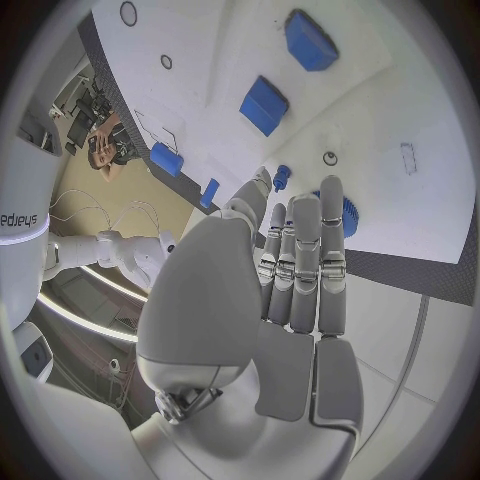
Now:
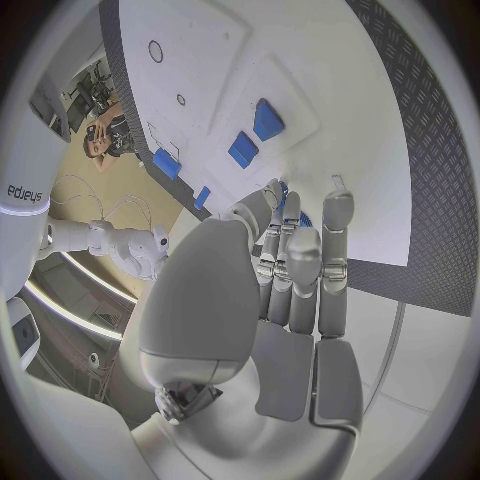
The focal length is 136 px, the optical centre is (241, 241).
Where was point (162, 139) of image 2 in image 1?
[155, 129]
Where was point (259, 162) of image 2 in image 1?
[289, 126]
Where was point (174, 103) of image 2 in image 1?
[159, 71]
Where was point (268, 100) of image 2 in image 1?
[306, 11]
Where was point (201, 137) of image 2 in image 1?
[199, 110]
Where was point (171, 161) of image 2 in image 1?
[170, 154]
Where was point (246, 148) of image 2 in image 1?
[269, 102]
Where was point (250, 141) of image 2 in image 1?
[275, 90]
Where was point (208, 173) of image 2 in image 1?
[214, 160]
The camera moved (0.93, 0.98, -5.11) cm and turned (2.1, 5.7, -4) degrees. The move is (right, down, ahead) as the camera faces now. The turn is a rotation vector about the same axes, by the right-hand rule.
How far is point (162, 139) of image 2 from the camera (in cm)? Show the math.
Same point in image 1: (155, 129)
Lens distortion: too large to triangulate
Depth ≈ 17.8 cm
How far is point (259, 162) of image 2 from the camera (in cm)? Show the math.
Same point in image 1: (289, 126)
Lens distortion: too large to triangulate
Depth ≈ 13.0 cm
